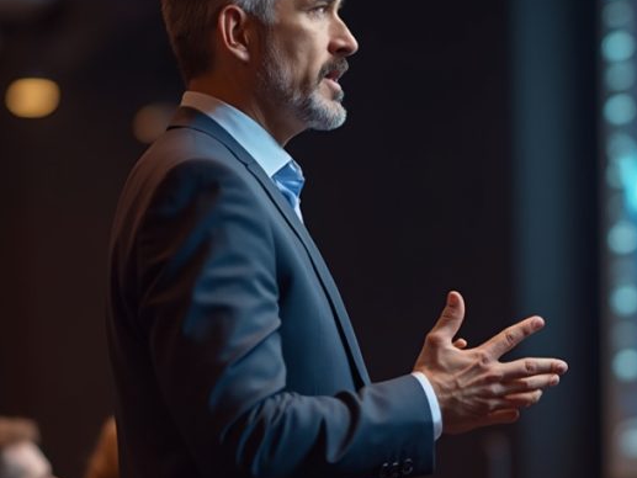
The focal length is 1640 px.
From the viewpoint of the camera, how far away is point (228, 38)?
7.12ft

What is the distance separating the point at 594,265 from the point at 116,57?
10.8 ft

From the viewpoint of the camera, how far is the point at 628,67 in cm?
504

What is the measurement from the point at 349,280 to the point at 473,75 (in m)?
1.02

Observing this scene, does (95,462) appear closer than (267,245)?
No

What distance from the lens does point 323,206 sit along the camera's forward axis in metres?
6.64

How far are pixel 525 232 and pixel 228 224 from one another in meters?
3.85

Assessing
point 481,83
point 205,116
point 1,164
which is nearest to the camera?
point 205,116

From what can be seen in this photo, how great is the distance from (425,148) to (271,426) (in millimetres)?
4489

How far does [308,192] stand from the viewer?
659cm

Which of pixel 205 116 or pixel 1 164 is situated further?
pixel 1 164

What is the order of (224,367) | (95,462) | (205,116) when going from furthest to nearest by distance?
(95,462) > (205,116) > (224,367)

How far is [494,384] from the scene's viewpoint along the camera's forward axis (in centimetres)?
189

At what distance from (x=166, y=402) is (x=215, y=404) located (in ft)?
0.29

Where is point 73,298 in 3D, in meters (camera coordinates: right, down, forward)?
(-1.21, 0.30, 8.27)

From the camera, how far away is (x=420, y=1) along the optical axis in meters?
6.31

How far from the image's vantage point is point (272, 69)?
2155 mm

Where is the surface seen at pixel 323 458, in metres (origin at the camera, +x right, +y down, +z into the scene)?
(0.01, 0.24, 1.81)

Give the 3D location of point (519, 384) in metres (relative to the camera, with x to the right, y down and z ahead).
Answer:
(0.23, 0.17, 1.89)

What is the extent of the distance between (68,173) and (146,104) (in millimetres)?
634

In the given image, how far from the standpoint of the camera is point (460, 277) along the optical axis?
19.6 feet

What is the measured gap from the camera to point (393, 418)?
184 centimetres

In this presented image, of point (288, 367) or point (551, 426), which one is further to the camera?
point (551, 426)
